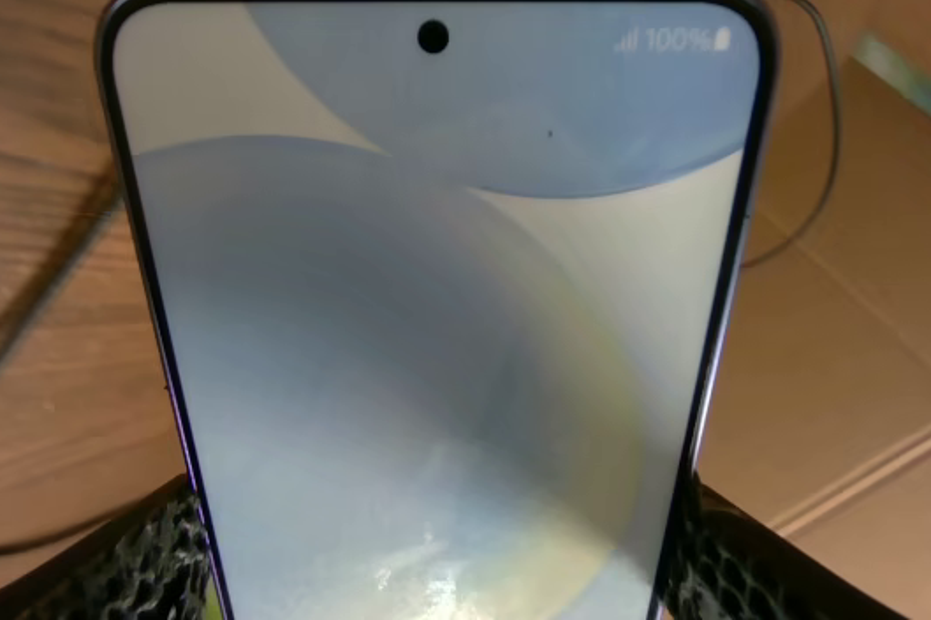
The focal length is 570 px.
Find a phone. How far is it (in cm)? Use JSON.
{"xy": [439, 168], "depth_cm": 6.6}
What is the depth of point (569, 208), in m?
0.068
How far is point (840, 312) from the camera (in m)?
0.786
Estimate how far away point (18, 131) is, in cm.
13.8
